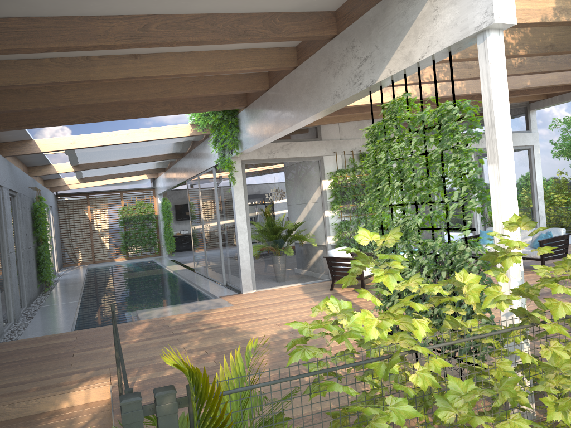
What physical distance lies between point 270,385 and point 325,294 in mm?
6793

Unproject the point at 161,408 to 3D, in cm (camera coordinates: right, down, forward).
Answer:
(-50, 78, 199)

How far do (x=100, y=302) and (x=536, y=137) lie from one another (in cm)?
1133

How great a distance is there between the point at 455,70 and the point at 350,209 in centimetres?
395

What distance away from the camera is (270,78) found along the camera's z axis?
7348 millimetres

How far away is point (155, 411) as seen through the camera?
2.01 m

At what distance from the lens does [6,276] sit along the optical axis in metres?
8.82

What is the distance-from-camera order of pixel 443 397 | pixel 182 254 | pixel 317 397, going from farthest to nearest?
pixel 182 254 → pixel 317 397 → pixel 443 397

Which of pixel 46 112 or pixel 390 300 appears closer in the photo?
pixel 390 300

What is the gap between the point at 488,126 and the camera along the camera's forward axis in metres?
3.46

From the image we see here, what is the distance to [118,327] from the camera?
770 cm

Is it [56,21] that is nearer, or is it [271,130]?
[56,21]

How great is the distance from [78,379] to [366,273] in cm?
529

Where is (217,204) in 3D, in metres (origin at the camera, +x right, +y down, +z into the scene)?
(-1.56, -0.22, 11.27)

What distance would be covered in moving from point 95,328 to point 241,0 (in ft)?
18.2

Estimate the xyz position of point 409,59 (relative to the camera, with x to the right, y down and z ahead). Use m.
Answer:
(1.04, -1.29, 4.15)

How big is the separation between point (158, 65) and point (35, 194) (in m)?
9.79

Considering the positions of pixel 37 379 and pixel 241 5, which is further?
pixel 37 379

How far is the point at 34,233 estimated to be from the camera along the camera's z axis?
40.2 feet

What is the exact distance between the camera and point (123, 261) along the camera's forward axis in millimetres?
21547

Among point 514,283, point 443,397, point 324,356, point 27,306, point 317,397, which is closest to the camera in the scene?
point 443,397

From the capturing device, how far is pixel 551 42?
21.4ft

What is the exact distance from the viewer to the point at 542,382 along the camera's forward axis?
252 cm
